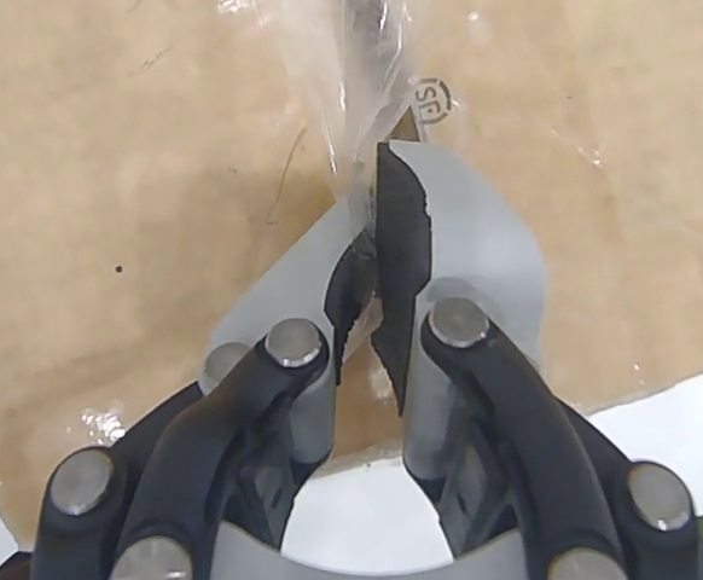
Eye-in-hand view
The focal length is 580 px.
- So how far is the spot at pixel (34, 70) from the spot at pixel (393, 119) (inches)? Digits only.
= 3.0
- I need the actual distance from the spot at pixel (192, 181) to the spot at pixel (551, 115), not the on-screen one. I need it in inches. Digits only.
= 3.1
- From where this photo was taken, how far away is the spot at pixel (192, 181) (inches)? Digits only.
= 5.0
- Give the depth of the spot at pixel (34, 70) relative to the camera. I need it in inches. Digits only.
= 4.7
